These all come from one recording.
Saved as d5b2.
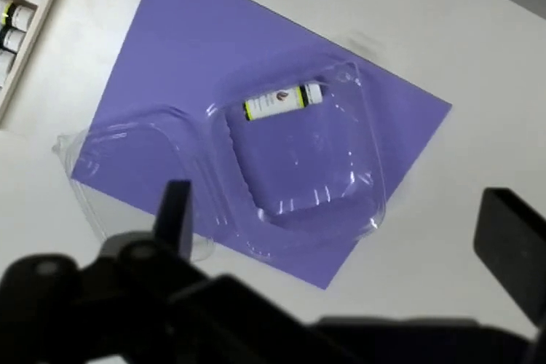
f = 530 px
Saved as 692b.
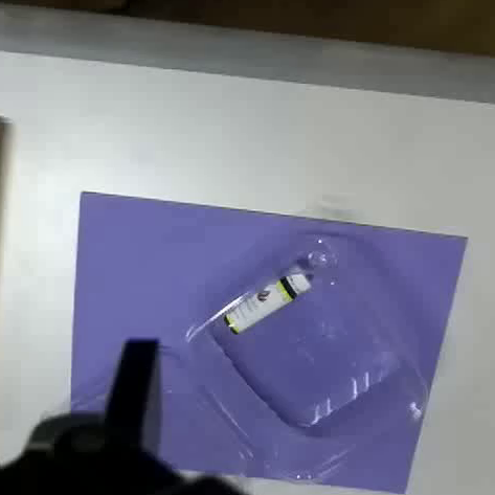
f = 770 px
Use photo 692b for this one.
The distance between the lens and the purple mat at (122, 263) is 660 millimetres.
